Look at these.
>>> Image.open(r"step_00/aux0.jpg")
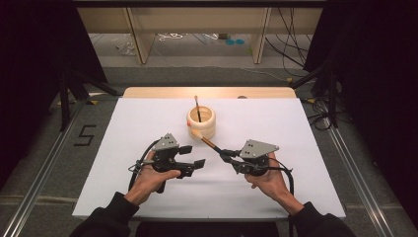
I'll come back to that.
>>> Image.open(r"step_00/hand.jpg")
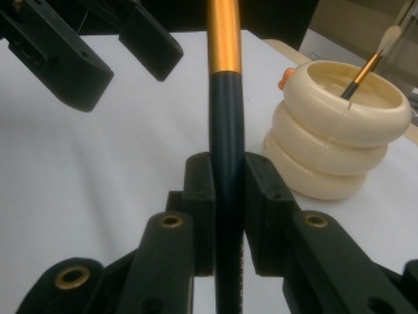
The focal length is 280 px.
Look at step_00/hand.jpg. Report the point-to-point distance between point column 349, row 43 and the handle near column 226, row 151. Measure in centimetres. about 185.5 cm
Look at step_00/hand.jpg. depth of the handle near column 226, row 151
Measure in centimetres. about 8.6 cm
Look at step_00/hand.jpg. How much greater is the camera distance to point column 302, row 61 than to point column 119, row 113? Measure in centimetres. about 25.6 cm
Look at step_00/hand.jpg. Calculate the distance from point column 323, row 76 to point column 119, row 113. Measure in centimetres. about 21.5 cm
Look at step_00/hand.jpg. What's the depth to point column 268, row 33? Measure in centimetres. about 121.8 cm
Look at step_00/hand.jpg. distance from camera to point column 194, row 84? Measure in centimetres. about 39.1 cm
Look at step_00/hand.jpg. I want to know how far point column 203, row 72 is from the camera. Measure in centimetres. about 42.2 cm
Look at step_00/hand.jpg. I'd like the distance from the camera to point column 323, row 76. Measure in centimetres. about 27.2 cm
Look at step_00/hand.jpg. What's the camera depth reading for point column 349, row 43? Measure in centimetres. about 163.5 cm
